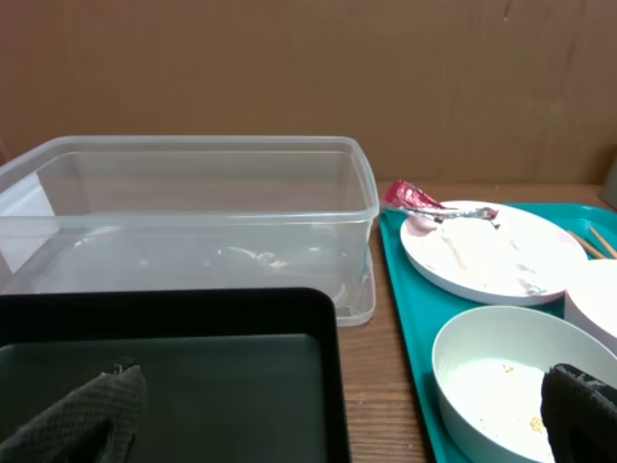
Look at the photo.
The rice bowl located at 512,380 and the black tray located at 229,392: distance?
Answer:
7.8 inches
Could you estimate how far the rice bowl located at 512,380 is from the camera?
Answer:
11.1 inches
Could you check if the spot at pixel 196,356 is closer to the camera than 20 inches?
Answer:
Yes
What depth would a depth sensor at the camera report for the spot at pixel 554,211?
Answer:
19.9 inches
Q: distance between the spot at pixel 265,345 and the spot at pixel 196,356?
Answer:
2.0 inches
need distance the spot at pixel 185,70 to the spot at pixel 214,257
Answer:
13.6 inches
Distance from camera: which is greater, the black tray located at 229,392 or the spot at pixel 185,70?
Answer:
The spot at pixel 185,70
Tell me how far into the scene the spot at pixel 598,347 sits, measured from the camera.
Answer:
10.1 inches
